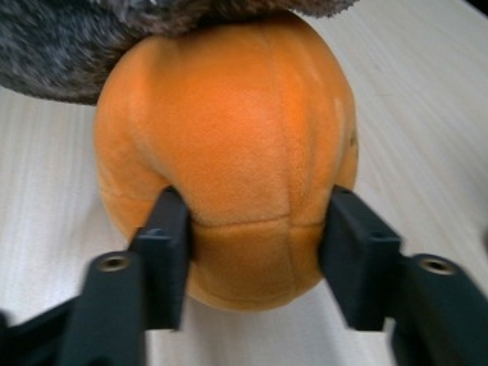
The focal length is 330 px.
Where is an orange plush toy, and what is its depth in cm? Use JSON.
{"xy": [226, 118], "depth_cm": 7.7}
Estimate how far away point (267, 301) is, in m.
0.09
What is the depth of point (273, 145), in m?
0.08
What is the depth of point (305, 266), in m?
0.09
